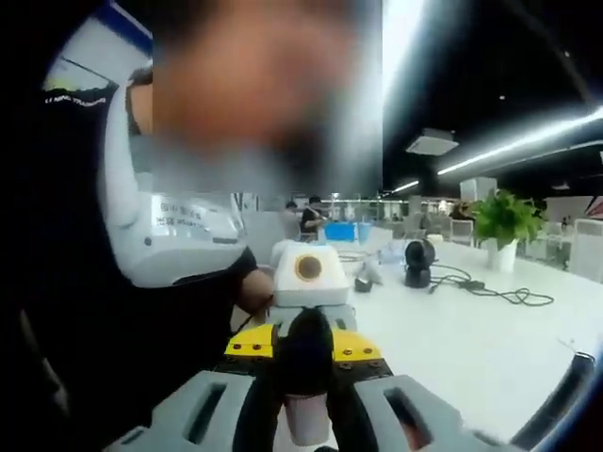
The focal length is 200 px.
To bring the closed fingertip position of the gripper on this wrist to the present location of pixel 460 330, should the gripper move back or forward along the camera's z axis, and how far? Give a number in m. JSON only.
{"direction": "forward", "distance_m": 0.129}

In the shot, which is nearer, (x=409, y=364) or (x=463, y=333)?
(x=409, y=364)

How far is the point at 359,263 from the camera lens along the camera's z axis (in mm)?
849

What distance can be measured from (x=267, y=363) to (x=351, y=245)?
1318 mm

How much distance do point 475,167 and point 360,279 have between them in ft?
15.69

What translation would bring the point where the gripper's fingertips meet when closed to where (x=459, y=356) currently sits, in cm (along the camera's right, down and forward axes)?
(21.3, 13.5, 6.6)

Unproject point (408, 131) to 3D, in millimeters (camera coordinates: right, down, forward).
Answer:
(1819, -1871, 3072)

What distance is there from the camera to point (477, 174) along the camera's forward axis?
3227 millimetres

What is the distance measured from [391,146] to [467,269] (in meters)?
3.96

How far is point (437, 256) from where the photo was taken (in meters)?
0.89

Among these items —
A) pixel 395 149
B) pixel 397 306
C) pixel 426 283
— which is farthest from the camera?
pixel 395 149

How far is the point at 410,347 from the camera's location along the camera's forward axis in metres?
0.25

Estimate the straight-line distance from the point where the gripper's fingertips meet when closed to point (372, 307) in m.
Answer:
0.34

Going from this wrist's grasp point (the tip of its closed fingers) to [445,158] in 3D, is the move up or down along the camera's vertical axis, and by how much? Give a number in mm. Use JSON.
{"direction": "up", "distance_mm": 1757}

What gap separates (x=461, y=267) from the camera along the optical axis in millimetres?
635

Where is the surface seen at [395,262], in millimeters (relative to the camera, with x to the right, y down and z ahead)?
(349, 128, 771)

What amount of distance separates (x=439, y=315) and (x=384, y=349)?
17.1 cm

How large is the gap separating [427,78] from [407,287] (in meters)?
2.62

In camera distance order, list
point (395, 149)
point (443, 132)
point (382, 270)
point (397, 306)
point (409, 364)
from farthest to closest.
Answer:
point (395, 149), point (443, 132), point (382, 270), point (397, 306), point (409, 364)

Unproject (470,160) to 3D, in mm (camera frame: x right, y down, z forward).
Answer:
(3496, -1554, 3125)

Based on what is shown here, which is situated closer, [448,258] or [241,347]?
[241,347]

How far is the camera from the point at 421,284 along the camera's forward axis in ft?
1.62

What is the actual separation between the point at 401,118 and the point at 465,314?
3382mm

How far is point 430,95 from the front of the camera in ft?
6.33

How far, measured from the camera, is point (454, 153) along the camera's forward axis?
333.1 cm

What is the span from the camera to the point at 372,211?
18.515 feet

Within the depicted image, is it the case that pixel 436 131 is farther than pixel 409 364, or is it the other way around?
pixel 436 131
